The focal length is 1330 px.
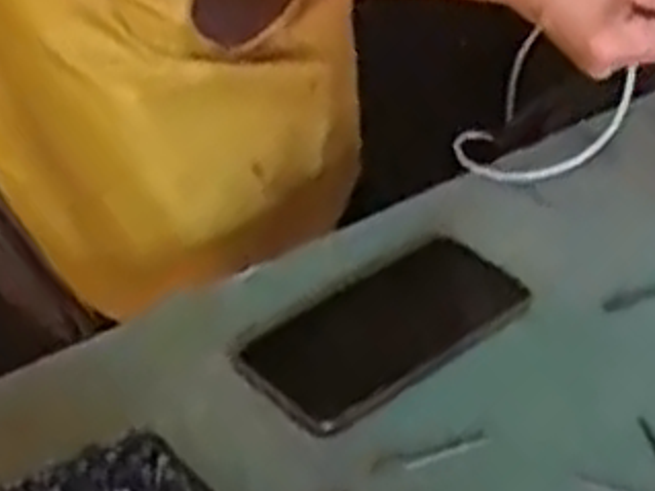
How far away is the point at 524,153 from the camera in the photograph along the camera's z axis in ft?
2.916

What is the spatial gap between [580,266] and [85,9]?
1.098ft

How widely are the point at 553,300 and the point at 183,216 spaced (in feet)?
0.886

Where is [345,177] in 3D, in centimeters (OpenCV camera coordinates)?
(1.6, -5.6, 109.7)

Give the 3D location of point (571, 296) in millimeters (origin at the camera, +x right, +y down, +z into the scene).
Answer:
(141, 30, 758)

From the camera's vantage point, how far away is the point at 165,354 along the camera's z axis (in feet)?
2.336

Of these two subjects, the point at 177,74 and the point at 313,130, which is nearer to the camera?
the point at 177,74

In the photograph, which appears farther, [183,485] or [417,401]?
[417,401]

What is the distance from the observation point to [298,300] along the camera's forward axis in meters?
0.745

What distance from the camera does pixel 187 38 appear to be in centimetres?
85.4

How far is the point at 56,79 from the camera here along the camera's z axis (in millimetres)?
841

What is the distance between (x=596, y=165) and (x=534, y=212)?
0.230 feet

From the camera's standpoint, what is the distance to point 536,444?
0.669 metres

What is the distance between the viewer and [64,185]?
2.931 feet

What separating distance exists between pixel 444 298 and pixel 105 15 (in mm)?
275

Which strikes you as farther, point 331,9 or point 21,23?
point 331,9

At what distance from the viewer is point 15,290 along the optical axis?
1.573 metres

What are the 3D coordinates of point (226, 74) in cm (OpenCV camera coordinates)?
(-6.6, -11.3, 88.5)

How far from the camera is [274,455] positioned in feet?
2.169

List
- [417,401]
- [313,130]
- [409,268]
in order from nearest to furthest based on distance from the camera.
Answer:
[417,401]
[409,268]
[313,130]

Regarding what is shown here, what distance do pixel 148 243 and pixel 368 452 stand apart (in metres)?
0.299

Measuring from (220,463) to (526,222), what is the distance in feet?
0.825

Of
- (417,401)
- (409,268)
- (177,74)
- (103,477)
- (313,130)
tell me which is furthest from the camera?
(313,130)
